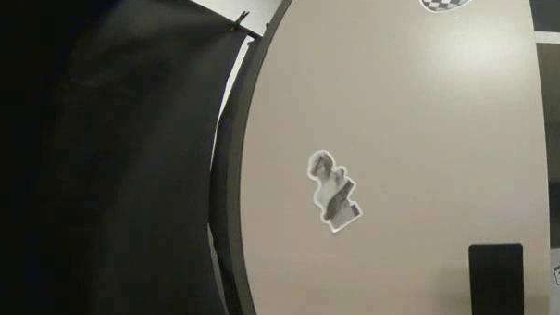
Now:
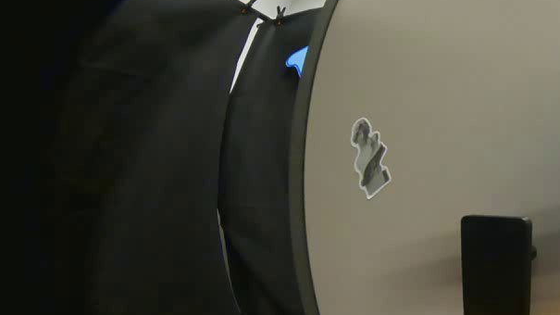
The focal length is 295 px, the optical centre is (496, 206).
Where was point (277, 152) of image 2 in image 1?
hidden
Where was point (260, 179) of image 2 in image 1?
hidden
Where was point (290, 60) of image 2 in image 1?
hidden
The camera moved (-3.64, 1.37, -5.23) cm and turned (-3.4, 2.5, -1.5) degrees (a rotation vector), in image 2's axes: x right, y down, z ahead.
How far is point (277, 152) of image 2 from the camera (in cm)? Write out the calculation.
Match in image 1: hidden, so can't triangulate
Depth by eye ≈ 66.6 cm
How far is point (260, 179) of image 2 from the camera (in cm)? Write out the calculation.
Match in image 1: hidden, so can't triangulate
Depth by eye ≈ 65.5 cm
